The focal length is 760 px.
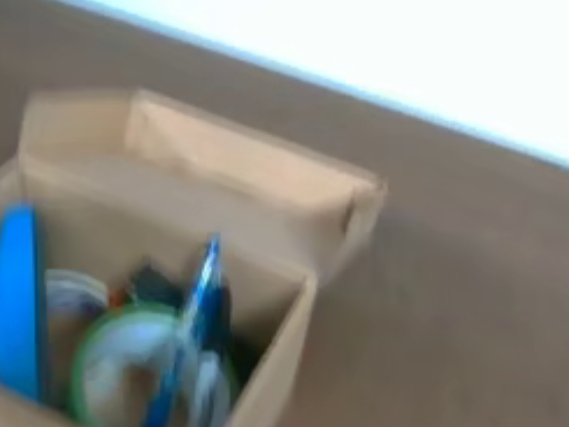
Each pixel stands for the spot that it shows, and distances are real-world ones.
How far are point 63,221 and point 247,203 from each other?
0.401ft

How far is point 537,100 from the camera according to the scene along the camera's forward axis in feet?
2.175

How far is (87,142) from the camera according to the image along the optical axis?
19.43 inches

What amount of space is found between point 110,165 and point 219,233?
0.097 metres

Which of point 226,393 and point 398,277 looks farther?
point 398,277

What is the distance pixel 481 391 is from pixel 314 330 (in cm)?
10.8

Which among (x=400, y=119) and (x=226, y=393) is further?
(x=400, y=119)

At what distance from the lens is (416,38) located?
0.672 m

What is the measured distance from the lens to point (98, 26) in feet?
2.483

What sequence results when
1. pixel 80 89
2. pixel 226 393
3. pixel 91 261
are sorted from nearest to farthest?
pixel 226 393
pixel 91 261
pixel 80 89

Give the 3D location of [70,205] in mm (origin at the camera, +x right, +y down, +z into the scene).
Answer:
(-126, -5, 432)

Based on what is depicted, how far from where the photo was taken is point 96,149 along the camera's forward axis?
49.6cm

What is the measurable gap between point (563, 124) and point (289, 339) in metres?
0.390

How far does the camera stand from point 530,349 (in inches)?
20.30

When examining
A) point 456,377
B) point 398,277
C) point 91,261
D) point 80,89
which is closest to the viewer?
point 91,261

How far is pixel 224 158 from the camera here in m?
0.537

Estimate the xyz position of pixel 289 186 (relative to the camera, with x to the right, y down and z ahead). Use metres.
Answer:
(0.001, -0.019, 0.533)

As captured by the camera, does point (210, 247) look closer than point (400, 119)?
Yes

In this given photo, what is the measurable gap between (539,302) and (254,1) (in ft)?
1.214

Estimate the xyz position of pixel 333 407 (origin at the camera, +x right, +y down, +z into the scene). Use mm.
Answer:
(27, 116, 458)

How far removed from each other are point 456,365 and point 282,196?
16.0 centimetres

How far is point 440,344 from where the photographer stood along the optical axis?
0.507 meters

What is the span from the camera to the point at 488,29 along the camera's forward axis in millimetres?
643
